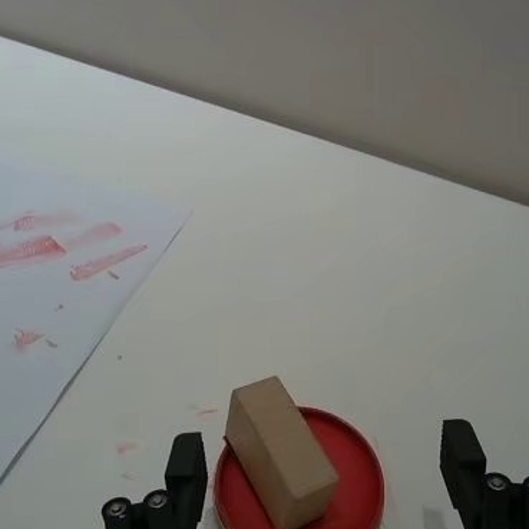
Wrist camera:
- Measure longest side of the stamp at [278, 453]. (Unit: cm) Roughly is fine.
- 6 centimetres end to end.
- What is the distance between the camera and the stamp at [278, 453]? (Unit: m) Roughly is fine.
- That's 0.20 metres.
